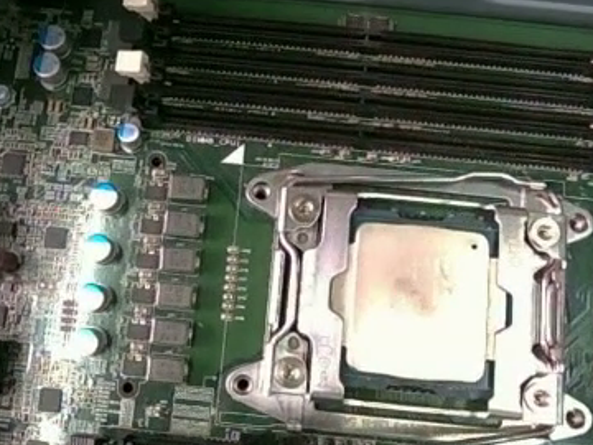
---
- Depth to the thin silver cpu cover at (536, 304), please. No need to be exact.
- 188 mm
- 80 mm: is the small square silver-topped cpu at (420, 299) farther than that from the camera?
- Yep
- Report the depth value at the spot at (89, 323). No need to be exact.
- 183 mm
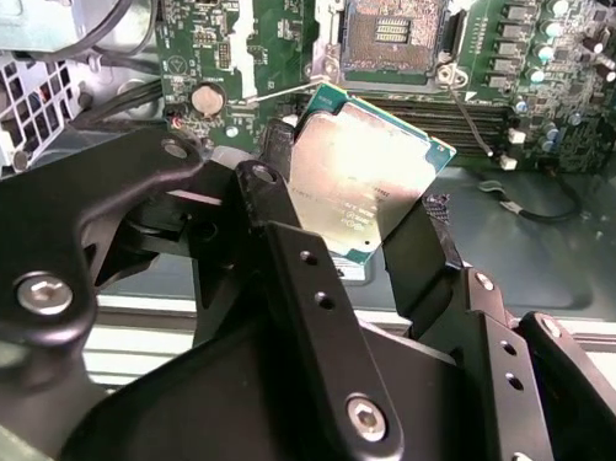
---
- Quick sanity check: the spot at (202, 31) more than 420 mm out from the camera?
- Nope
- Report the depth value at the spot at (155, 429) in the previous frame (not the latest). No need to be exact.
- 181 mm
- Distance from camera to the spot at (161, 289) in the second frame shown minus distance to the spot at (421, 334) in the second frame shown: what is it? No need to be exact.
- 103 mm
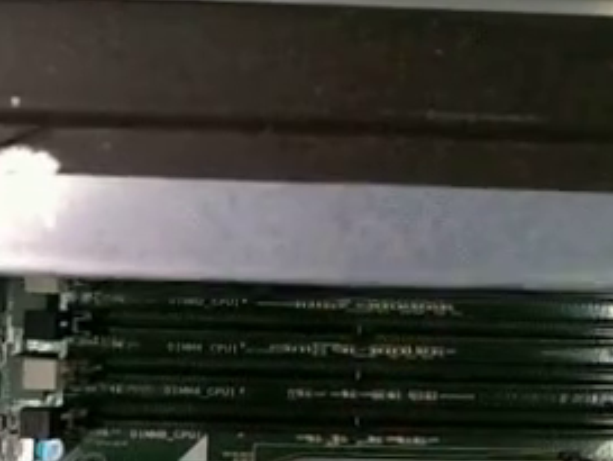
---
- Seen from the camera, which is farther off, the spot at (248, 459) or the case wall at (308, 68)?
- The spot at (248, 459)
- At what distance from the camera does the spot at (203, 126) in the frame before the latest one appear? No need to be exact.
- 328 mm
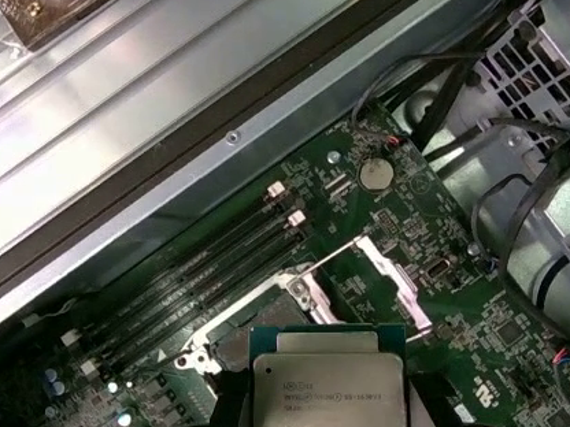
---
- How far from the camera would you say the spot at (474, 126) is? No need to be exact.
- 339 mm
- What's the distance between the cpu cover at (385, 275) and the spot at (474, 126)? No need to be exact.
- 111 mm
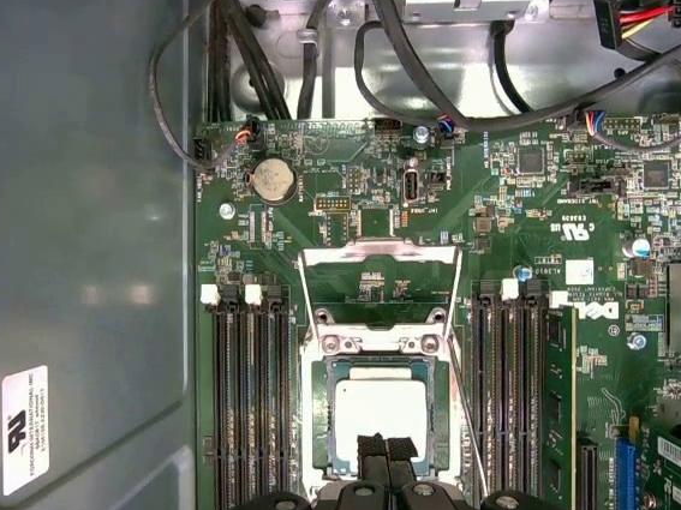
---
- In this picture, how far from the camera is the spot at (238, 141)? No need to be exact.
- 216 mm
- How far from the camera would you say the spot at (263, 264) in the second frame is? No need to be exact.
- 88 mm
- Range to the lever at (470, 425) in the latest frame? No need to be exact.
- 215 mm
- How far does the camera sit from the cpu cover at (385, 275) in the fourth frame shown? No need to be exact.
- 326 mm
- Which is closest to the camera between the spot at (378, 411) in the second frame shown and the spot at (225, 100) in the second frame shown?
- The spot at (378, 411) in the second frame shown
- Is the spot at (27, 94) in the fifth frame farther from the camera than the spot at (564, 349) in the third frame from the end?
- Nope
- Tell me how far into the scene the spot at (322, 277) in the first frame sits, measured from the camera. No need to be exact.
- 184 mm
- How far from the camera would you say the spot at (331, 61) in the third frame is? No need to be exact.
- 58 mm
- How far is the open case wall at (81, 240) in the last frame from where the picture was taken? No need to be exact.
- 152 mm
